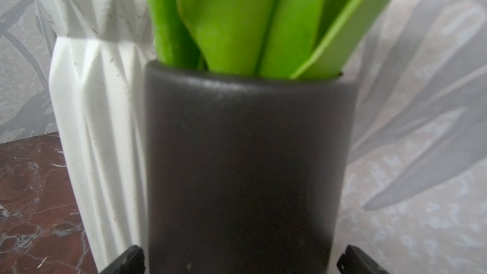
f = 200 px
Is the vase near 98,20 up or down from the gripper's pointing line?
up
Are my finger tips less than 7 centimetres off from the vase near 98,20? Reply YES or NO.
NO
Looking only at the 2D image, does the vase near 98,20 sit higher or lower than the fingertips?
higher
